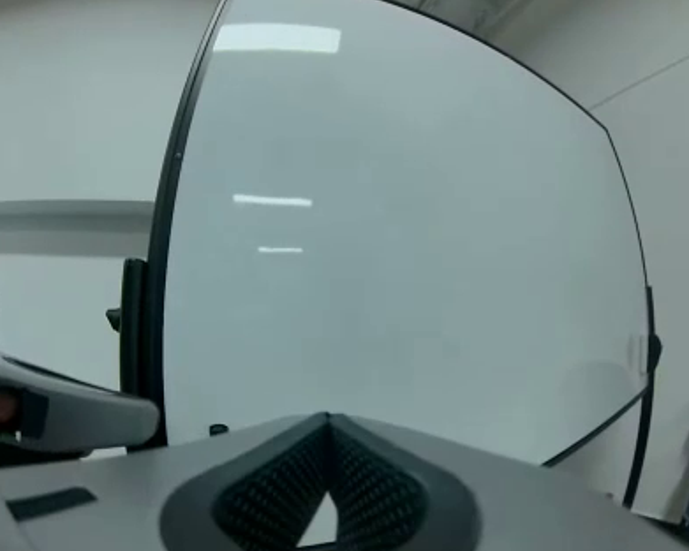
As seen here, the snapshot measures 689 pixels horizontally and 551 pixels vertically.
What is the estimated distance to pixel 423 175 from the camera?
0.33 meters

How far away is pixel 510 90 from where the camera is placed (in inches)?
18.06

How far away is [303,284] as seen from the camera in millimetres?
265

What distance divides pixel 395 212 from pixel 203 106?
0.26 meters

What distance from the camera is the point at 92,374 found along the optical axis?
64.1cm

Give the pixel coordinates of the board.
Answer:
(383, 254)

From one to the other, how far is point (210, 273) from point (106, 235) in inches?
34.81

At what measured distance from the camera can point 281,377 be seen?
9.62 inches

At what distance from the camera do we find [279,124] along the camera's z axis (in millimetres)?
282

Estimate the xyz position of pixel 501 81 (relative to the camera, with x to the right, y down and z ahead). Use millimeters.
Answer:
(339, -415, 455)

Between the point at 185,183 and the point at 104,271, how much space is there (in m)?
0.82

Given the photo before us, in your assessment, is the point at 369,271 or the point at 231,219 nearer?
the point at 231,219

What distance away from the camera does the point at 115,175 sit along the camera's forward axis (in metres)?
0.67

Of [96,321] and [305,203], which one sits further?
[96,321]

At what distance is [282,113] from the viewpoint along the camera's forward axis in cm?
28.5

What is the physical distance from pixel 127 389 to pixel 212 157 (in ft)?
0.81

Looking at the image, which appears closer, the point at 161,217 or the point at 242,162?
the point at 161,217

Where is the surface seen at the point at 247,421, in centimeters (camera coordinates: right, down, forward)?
(-9.3, 14.1, 22.7)
